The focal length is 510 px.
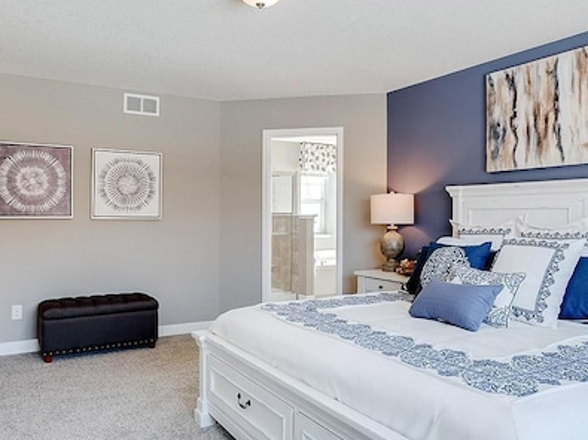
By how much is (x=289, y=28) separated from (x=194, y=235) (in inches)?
103

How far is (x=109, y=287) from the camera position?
15.9ft

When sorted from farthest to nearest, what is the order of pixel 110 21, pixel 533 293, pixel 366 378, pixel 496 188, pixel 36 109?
pixel 36 109 > pixel 496 188 > pixel 110 21 > pixel 533 293 > pixel 366 378

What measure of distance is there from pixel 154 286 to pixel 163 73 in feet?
6.74

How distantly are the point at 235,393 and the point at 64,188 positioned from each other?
293cm

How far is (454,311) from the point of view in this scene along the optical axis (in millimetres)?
2331

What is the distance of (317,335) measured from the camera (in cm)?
224

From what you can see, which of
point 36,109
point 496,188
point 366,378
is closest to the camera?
point 366,378

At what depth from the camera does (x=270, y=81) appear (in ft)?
15.0

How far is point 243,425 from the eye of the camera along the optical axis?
250 centimetres

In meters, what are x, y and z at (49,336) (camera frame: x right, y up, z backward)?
(-1.97, -0.94, -4.07)

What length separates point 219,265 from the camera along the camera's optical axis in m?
5.42

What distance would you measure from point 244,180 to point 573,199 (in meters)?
3.07

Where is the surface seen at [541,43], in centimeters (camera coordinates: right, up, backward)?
(170, 121, -355)

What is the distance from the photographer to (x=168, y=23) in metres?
3.24

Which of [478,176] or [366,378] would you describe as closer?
[366,378]

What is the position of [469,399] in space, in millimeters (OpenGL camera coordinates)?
(510, -522, -1465)

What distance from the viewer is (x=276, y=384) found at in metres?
2.21

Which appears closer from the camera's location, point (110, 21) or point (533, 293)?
point (533, 293)

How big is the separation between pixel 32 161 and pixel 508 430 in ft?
14.4

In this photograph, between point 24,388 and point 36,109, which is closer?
point 24,388

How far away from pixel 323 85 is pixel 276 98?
664mm

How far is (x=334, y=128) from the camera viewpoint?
502cm
